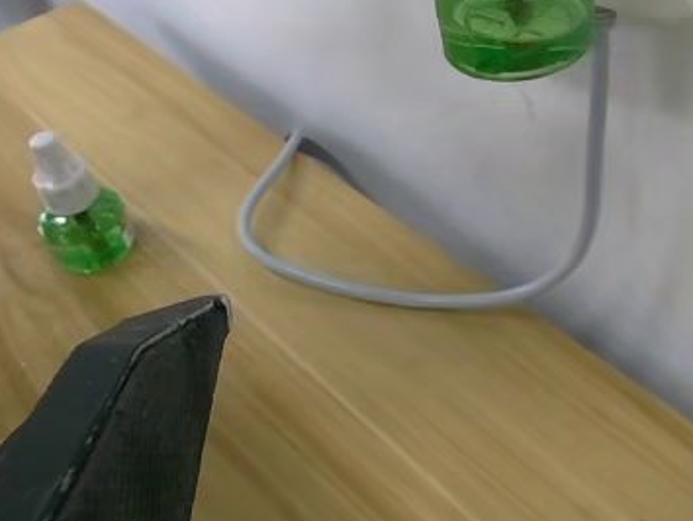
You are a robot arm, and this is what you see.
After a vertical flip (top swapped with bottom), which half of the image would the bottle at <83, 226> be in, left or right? left
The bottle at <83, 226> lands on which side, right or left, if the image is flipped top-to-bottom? left
